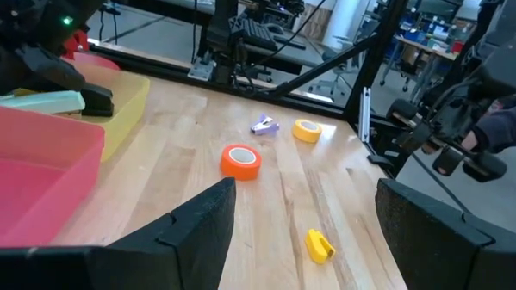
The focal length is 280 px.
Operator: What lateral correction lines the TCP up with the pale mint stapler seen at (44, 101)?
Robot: About 0.312 meters to the left, I think.
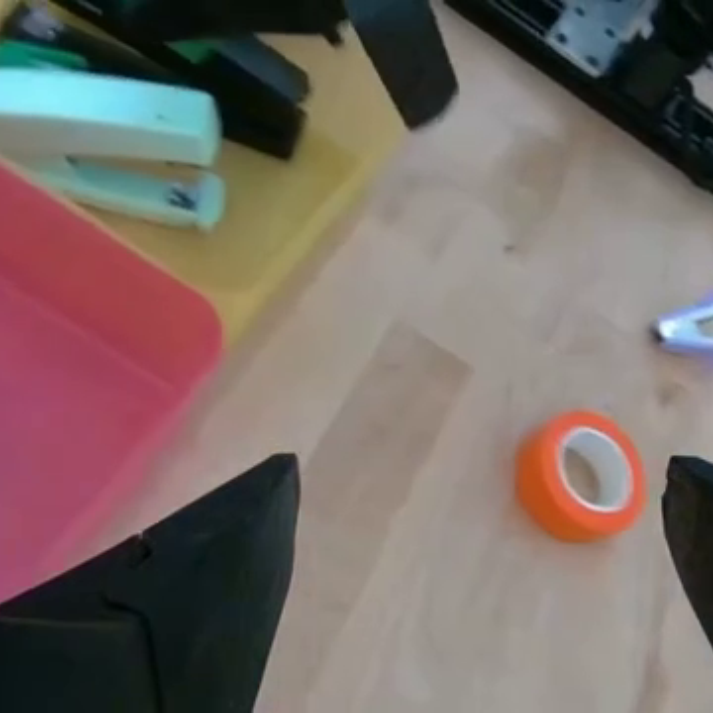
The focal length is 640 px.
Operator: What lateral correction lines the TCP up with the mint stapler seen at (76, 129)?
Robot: About 0.153 meters to the left, I think.
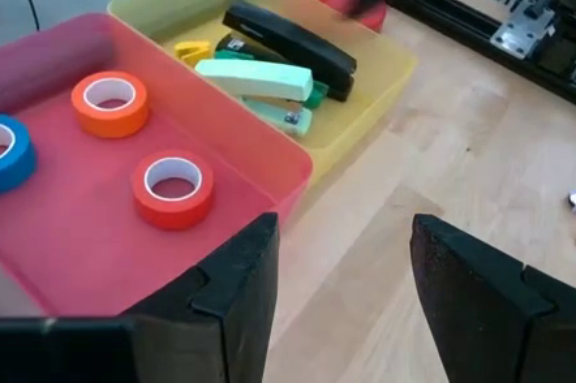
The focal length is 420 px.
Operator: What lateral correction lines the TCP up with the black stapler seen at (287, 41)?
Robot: About 0.028 meters to the left, I think.
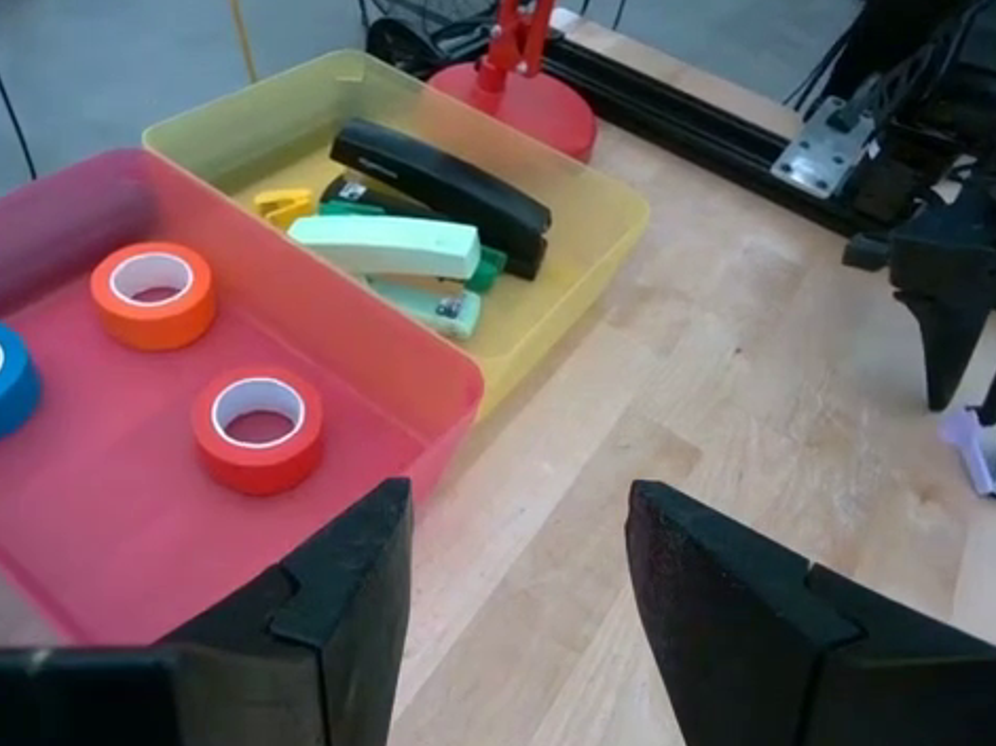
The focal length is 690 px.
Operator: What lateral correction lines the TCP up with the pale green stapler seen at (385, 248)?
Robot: About 0.047 meters to the left, I think.
